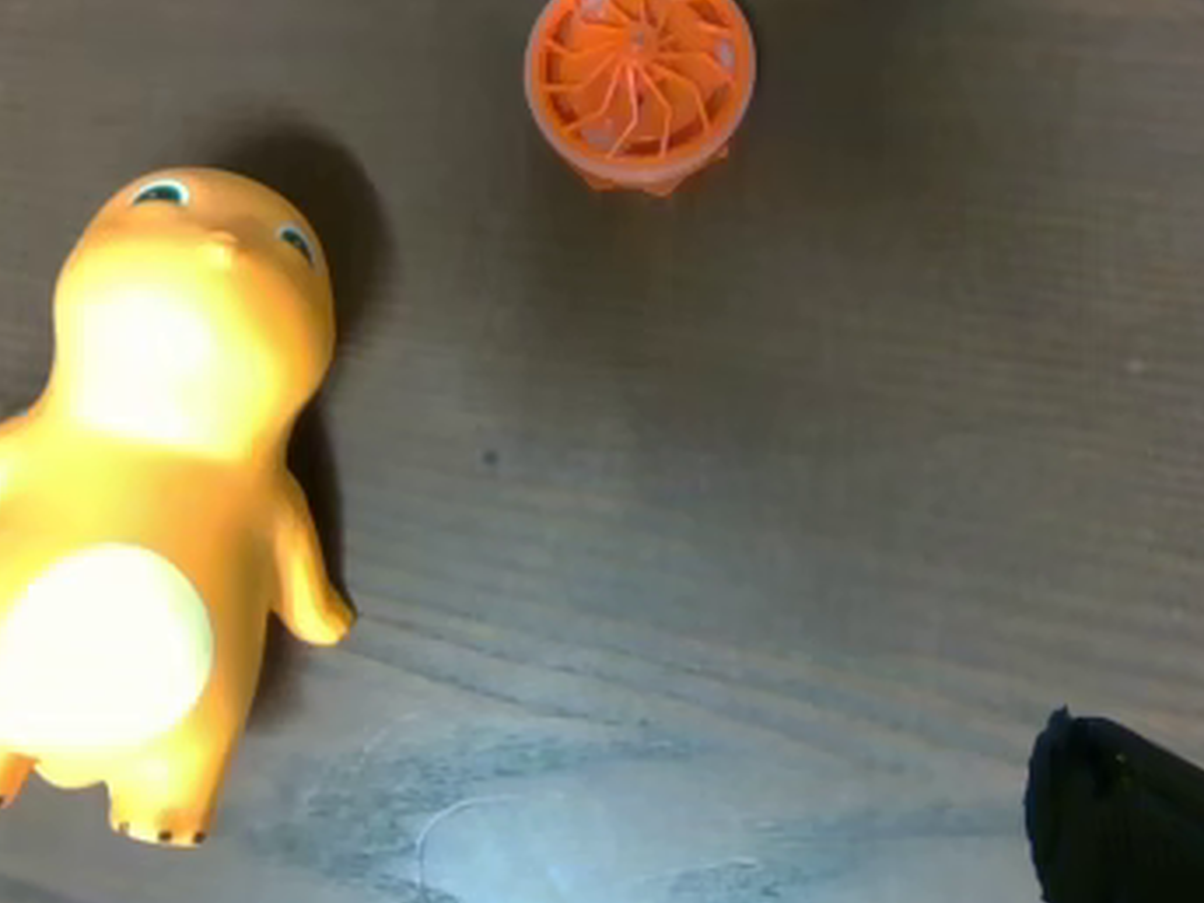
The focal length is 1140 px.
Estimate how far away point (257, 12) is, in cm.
29.6
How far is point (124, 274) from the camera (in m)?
0.223
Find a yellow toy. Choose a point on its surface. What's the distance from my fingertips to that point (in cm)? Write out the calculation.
Where the fingertips would meet: pixel (473, 779), depth ≈ 9.5 cm
Yellow toy: pixel (120, 502), depth ≈ 22.6 cm
Ahead = object depth - fingertip depth = 22.6 - 9.5 = 13.1 cm
Right of the fingertips ≈ -7.2 cm
Down from the fingertips ≈ -0.9 cm
Total distance = sqrt(ahead^2 + right^2 + down^2) = sqrt(13.1^2 + (-7.2)^2 + (-0.9)^2) = 15.0 cm
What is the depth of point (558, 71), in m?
0.258
